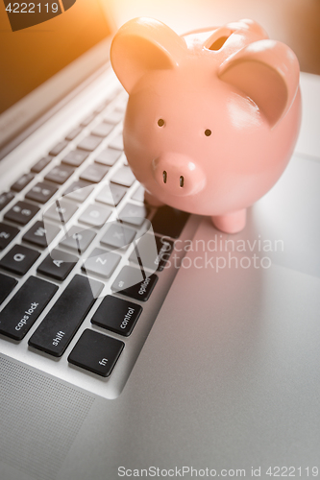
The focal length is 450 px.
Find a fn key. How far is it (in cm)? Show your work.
Pixel: (96, 352)
Opposite edges: (71, 352), (120, 352)
Apparent size = 120 - 71 = 49 px
Real size: about 2.0 cm
Depth = focal length * real size / apparent size = 450 * 2.0 / 49 = 18.4 cm
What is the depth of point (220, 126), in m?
0.17
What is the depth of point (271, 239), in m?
0.24
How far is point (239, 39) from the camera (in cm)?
18.4
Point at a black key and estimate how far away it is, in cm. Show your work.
Pixel: (65, 316)
Opposite edges: (41, 349), (91, 279)
Apparent size = sqrt((91 - 41)^2 + (349 - 279)^2) = 86 px
Real size: about 3.8 cm
Depth = focal length * real size / apparent size = 450 * 3.8 / 86 = 19.9 cm
